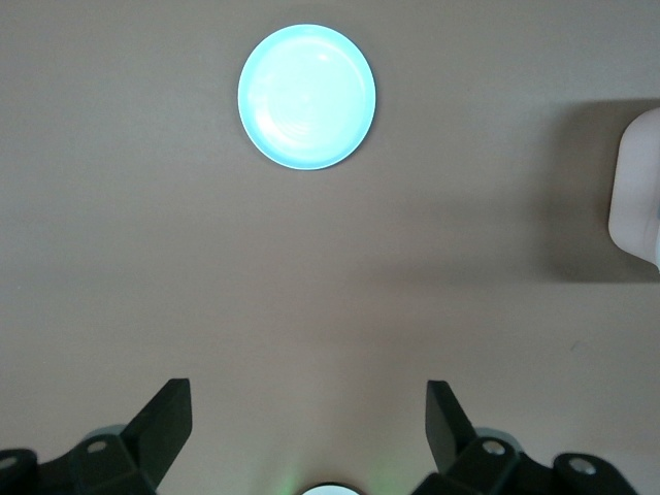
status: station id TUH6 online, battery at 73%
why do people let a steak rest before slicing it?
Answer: resting helps the meat hold on to its juices so less runs out when you cut it.
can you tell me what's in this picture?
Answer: a round, pale blue dish sits on a plain greyish surface, with a rounded white object partly in view at the right edge and two black gripper fingers at the bottom.
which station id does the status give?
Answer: TUH6
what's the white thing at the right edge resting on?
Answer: it looks like it's resting on the plain greyish surface.
Looking at the light blue plate @ <306, 95>, how wide is it? Answer in a sentence.
Answer: For the light blue plate @ <306, 95>, the width is 18.7 centimetres.
How far away does the light blue plate @ <306, 95> sit from the point where this was shot? Answer in a sentence.
Answer: The image puts the light blue plate @ <306, 95> at a depth of 54.4 centimetres.
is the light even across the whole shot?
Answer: no, there's a dark shadow over on the right side and a faint green glow near the bottom.
